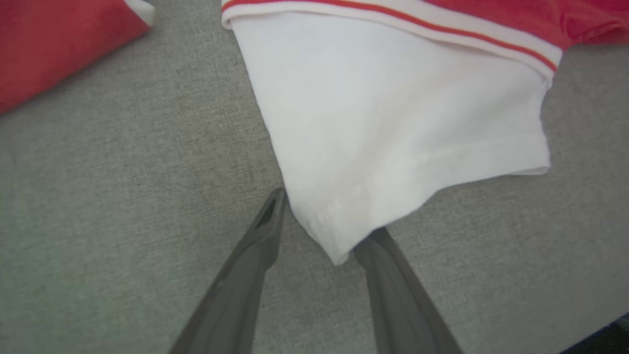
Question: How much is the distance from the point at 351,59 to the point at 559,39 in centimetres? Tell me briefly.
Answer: Straight line: 10.1 cm.

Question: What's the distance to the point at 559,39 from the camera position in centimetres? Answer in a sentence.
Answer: I'd estimate 10.6 cm.

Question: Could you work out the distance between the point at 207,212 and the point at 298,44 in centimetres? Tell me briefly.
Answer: Somewhere around 7.9 cm.

